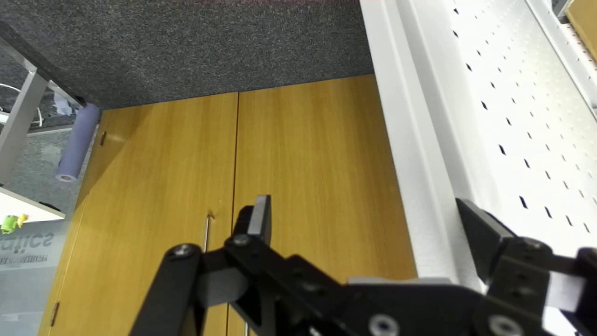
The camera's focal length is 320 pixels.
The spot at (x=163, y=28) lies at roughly 1.53 metres from the camera.
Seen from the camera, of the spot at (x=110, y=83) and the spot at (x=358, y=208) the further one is the spot at (x=110, y=83).
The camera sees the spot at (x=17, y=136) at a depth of 1.51 metres.
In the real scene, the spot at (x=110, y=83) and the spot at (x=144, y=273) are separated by 1.10 metres, point to point.
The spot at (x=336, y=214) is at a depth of 1.50 metres.
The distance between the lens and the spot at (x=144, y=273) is 1.52 metres.
